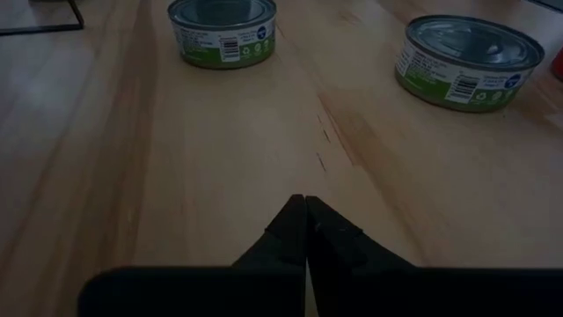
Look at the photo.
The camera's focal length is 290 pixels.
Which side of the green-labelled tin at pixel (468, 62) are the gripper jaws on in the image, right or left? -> Left
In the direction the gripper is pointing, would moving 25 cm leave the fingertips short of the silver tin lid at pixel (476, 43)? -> Nope
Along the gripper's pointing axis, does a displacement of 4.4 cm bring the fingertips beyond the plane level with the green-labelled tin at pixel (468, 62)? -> Nope
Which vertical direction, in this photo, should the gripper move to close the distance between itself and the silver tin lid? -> Up
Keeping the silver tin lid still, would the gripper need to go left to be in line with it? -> Nope
